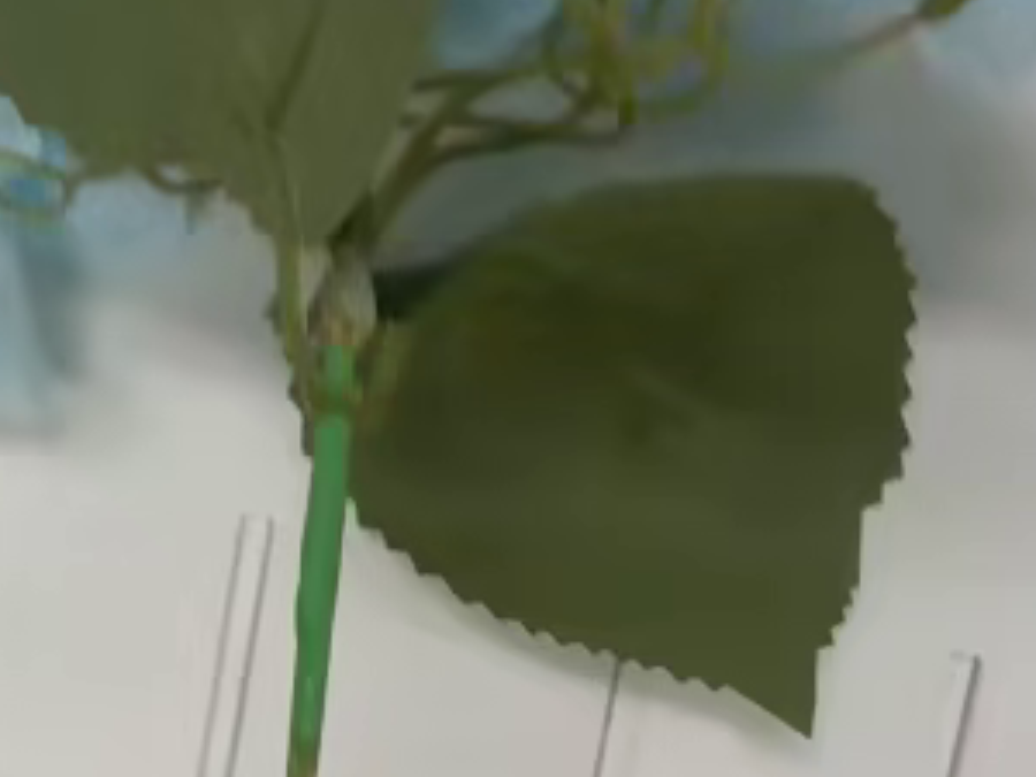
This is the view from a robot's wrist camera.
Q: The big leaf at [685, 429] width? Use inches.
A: ~2.9 in
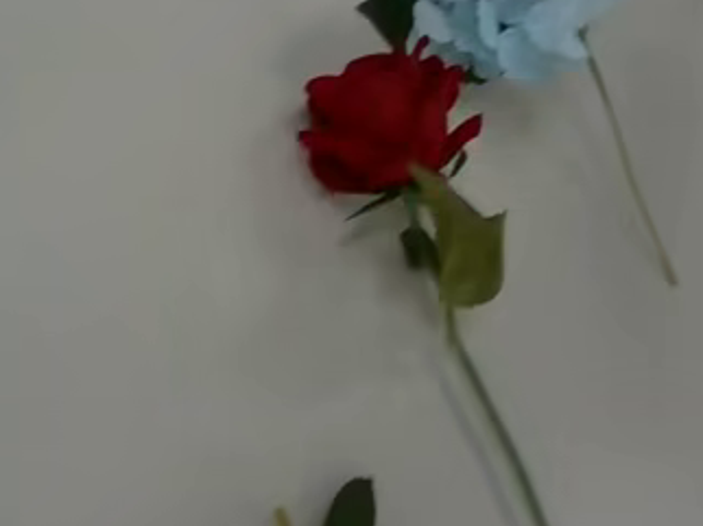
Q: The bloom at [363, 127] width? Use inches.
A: ~3.0 in
